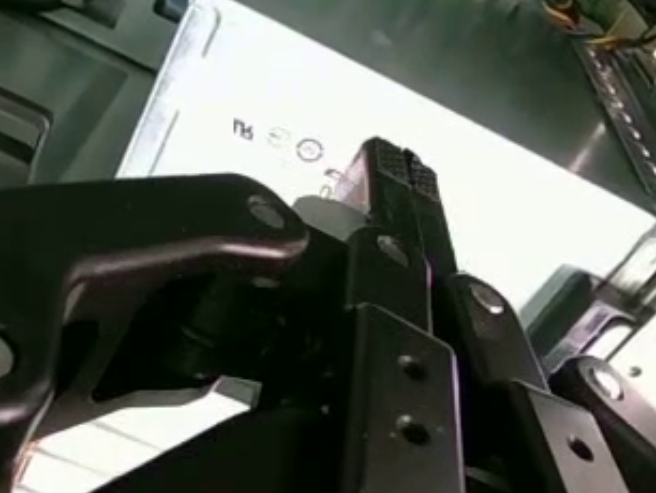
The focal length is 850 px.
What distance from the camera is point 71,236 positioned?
0.298 ft

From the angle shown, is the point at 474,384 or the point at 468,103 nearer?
the point at 474,384

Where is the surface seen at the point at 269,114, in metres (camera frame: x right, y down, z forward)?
(-0.014, -0.032, 0.208)

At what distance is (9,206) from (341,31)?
136mm

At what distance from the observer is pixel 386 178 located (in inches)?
5.90

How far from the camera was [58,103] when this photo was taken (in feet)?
1.025

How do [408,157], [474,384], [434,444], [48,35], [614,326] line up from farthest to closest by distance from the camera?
[48,35] → [614,326] → [408,157] → [474,384] → [434,444]

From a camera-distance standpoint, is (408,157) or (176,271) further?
(408,157)

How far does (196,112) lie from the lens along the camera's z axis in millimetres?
208

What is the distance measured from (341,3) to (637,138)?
0.343 feet

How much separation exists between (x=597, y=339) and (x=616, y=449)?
12.5cm

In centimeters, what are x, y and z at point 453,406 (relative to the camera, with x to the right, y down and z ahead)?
(1.3, 1.7, 9.1)

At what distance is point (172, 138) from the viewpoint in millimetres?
213

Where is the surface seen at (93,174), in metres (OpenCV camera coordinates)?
(-0.079, -0.024, 0.286)

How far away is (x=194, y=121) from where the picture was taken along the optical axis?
21.0 centimetres

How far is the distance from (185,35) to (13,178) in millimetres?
65

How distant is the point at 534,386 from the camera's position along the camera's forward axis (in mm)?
107

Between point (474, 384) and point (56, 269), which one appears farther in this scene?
point (474, 384)

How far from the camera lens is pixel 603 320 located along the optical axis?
0.734ft

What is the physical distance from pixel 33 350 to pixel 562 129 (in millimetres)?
189

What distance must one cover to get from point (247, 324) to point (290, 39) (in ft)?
0.336

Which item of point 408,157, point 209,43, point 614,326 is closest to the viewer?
point 408,157

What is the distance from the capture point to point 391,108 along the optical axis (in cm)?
20.5
